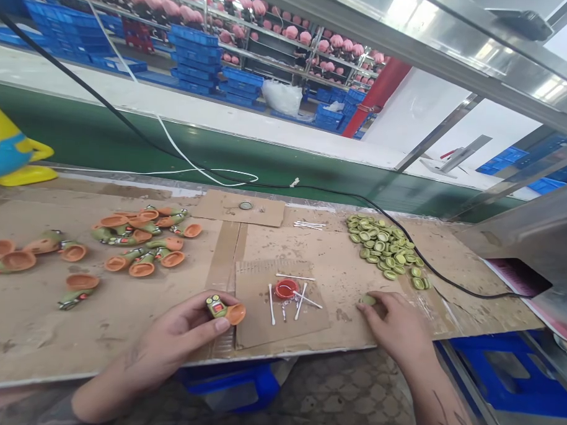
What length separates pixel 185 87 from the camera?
2786mm

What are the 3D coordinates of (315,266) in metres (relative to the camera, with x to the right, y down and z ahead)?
(0.068, 0.150, 0.405)

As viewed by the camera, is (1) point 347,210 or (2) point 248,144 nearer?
(1) point 347,210

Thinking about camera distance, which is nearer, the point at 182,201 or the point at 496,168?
the point at 182,201

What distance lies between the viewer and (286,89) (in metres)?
2.881

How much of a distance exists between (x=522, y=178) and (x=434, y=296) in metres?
0.514

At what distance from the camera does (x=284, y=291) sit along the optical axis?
1.175 feet

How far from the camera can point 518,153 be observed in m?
1.468

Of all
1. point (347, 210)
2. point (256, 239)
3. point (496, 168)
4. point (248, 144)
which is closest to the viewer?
point (256, 239)

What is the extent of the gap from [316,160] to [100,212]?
70.1cm

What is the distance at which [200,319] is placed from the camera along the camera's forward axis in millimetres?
265

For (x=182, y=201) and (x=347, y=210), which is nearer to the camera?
(x=182, y=201)

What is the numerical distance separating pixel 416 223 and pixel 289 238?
0.472 meters

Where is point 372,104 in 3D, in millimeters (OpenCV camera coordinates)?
(746, -1198, 1533)

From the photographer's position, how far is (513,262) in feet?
1.909

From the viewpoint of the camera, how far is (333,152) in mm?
883

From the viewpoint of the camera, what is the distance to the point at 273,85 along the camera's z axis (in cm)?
277.2

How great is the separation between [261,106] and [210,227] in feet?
11.109

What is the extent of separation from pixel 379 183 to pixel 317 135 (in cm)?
48.2

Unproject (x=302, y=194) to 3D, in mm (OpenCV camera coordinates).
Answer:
(61, -72, 589)

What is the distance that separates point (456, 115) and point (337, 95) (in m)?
5.177

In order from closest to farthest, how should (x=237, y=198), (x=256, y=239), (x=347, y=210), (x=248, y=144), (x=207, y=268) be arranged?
(x=207, y=268) → (x=256, y=239) → (x=237, y=198) → (x=347, y=210) → (x=248, y=144)

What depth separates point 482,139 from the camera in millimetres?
940
